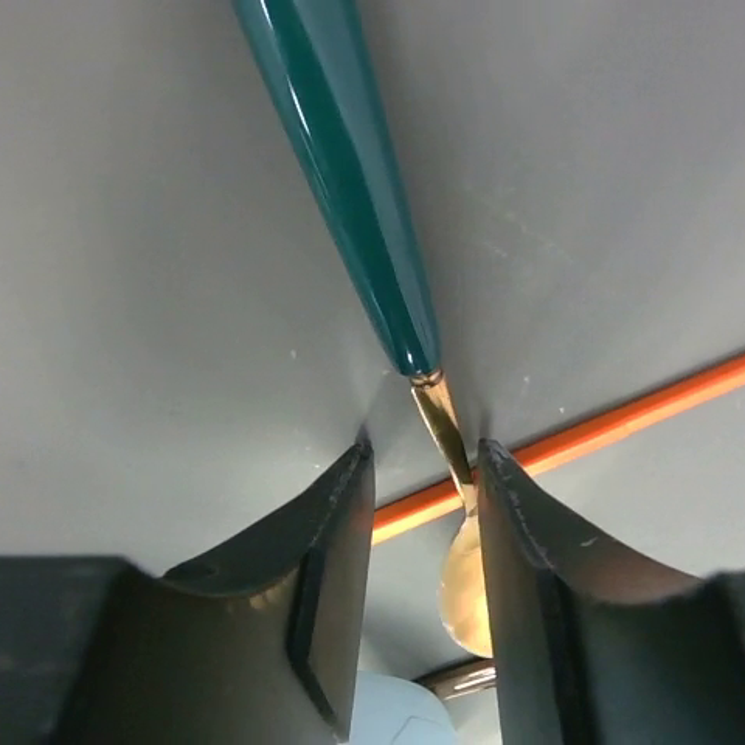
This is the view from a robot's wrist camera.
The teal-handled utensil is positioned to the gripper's left.
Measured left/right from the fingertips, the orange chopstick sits 40 millimeters to the right.
